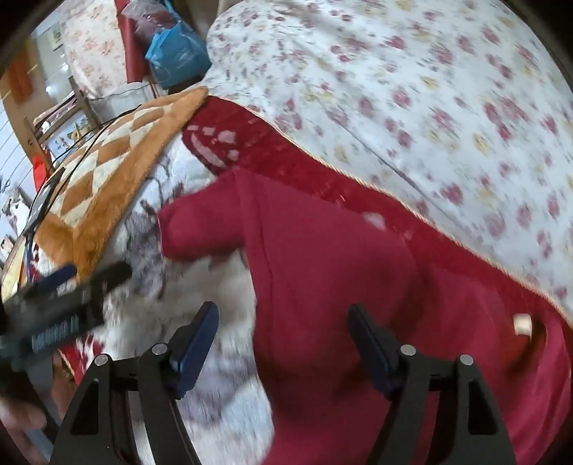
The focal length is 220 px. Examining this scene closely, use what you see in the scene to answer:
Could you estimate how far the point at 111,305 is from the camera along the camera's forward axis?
0.731 ft

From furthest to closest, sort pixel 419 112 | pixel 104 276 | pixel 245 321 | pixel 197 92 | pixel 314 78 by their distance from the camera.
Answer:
pixel 197 92 → pixel 314 78 → pixel 419 112 → pixel 245 321 → pixel 104 276

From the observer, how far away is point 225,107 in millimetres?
317

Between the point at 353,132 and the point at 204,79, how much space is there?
20.65 inches

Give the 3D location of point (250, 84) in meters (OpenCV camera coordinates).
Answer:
(-0.069, -0.340, 0.368)

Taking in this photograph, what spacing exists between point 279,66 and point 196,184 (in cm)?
27.0

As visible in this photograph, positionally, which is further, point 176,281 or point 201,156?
point 201,156

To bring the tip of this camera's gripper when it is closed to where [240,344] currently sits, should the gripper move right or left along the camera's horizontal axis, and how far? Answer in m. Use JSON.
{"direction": "left", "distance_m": 0.035}

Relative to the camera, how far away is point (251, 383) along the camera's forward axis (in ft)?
0.479

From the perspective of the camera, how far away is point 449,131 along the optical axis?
0.619 ft

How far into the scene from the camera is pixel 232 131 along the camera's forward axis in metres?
0.303

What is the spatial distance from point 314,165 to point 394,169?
0.401ft

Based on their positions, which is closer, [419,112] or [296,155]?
[419,112]

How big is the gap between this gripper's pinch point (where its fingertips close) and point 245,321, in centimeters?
6.6

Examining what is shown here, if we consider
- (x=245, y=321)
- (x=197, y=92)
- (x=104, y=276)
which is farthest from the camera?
(x=197, y=92)

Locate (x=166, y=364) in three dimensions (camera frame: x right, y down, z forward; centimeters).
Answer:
(-4.4, 4.5, 6.6)

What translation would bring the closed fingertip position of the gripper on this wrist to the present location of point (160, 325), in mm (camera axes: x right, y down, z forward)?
(-128, 46, 64)

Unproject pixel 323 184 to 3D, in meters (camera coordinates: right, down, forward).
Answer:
(0.058, -0.088, 0.303)

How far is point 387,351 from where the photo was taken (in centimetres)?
7.1

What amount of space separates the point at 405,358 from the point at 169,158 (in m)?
0.336

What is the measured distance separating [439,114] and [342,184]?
0.586 ft

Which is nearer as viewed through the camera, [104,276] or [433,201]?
[104,276]

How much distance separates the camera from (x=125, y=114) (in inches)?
13.81

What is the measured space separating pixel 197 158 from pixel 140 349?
0.255 metres

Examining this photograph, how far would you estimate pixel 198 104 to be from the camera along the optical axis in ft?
0.994

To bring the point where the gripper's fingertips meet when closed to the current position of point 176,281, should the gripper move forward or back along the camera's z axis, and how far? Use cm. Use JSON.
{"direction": "forward", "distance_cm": 10.0}

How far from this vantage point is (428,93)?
0.191 metres
